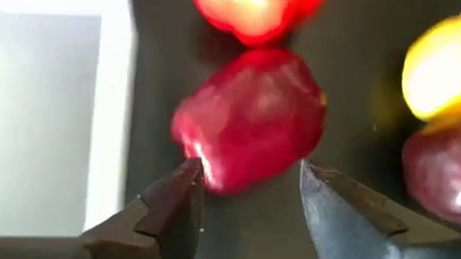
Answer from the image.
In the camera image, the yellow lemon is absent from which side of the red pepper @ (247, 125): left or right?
left

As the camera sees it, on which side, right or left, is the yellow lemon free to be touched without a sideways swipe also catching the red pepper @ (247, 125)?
right

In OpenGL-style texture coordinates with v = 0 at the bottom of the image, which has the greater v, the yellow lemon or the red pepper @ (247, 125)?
the yellow lemon

